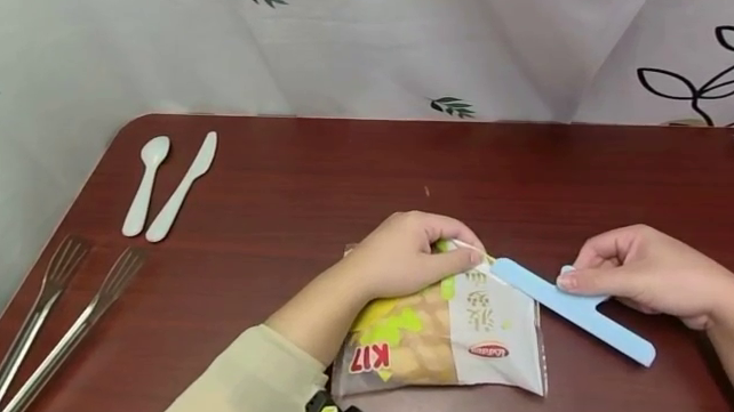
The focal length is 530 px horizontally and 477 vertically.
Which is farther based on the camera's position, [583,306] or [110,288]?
[110,288]

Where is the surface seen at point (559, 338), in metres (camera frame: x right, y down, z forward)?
(0.167, 0.126, 0.479)

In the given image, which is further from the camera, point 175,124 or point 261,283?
point 175,124

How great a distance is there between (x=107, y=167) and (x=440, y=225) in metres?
0.43

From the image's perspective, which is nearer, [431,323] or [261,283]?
[431,323]

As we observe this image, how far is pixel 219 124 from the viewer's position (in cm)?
69.0

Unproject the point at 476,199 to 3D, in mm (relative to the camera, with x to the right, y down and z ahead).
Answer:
(121, -8, 580)

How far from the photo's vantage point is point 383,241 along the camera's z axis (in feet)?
1.58

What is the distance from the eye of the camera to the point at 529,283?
49.4 cm

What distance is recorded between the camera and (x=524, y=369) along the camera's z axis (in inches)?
17.65

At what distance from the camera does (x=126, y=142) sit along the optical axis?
2.225ft

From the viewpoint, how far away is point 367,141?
0.65 metres

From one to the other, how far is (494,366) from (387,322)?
96 millimetres

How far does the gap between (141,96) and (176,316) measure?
32.2 centimetres

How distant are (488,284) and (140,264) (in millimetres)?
358

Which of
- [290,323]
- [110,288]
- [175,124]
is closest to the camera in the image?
[290,323]

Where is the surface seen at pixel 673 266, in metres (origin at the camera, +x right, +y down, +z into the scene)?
(0.251, 0.054, 0.439)

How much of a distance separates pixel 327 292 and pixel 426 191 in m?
0.19

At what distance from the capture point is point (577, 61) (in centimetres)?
40.8

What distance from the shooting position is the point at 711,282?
1.381 ft

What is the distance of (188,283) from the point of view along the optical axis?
561 millimetres

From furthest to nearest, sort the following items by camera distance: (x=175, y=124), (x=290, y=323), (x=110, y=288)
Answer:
1. (x=175, y=124)
2. (x=110, y=288)
3. (x=290, y=323)

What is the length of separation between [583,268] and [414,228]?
15.7 centimetres
